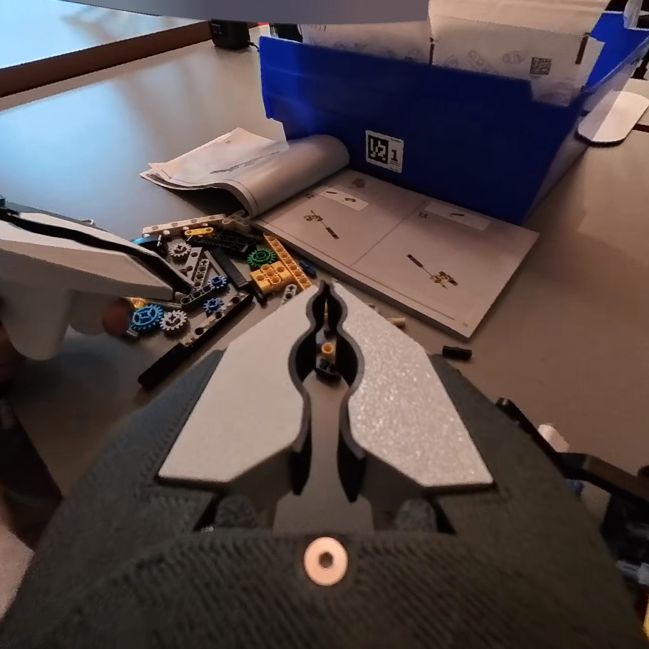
[request] Range to the spot at pixel 369,559?
[reply] Its depth is about 5 cm.
[request] Can you tell how far the open instruction booklet at 386,249 is from the camera?
[reply] That's 27 cm.
[request] What distance is the spot at pixel 469,332 from the camera at?
[reply] Maybe 21 cm.
[request] Looking at this photo, what's the depth of the spot at pixel 409,620?
[reply] Estimated at 5 cm.
[request] Please compare the spot at pixel 73,303 and the spot at pixel 197,469 and say which is nearer to the camera.
[reply] The nearer one is the spot at pixel 197,469.
[request] How far away from the viewer does the spot at pixel 643,444 sit?
[reply] 17 cm, roughly.
[request] is the camera less than 20 cm away from the spot at pixel 279,258
[reply] No.
[request] What's the spatial distance between the open instruction booklet at 386,249 and the spot at pixel 197,469?
[reply] Around 23 cm, point to point.
